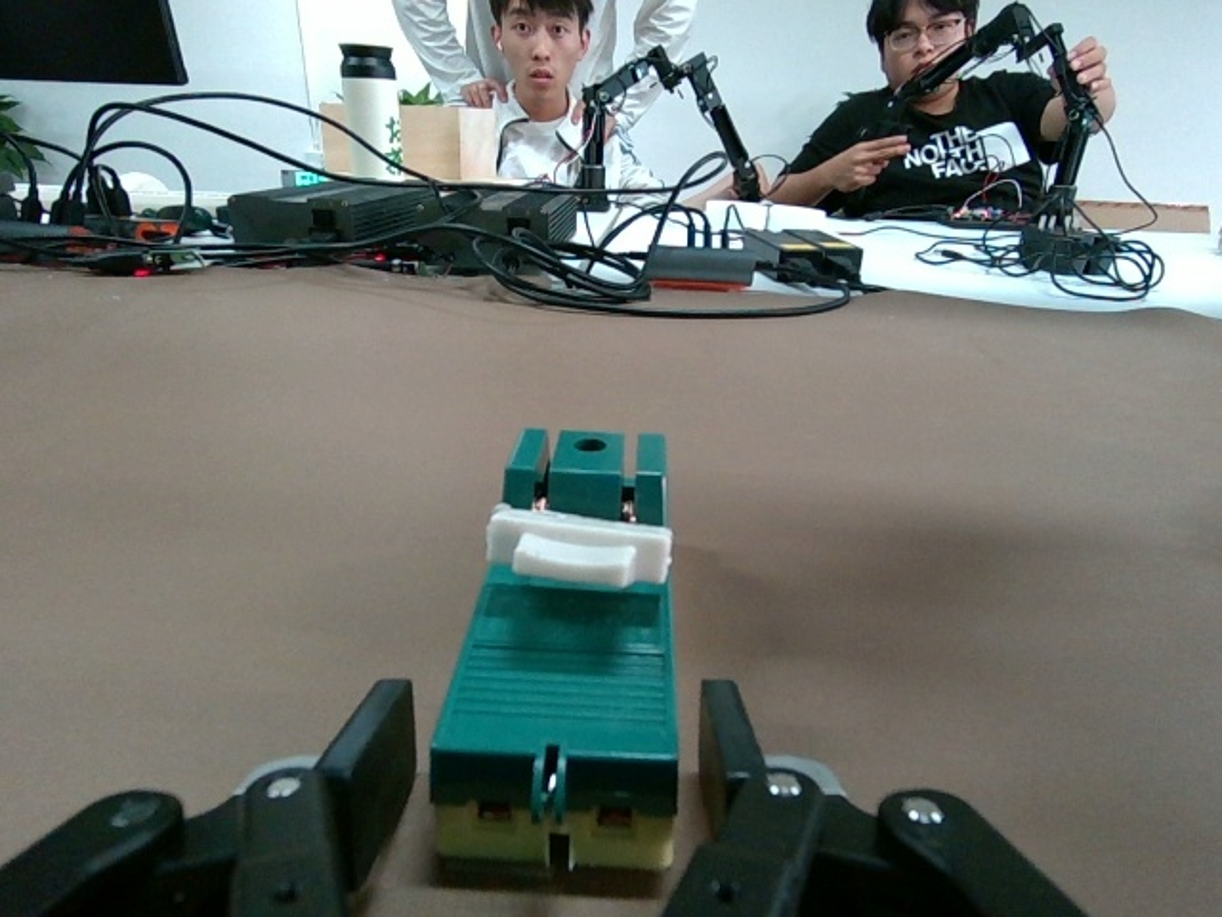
What is the distance between the camera and the load switch at (568, 652) in inches? Just the number. 5.8
how big is the load switch at (568, 652) lengthwise
(Unit: inches) Just the number. 3.9
Tell me how wide the load switch at (568, 652) is. (Unit: inches) Just the number. 1.7
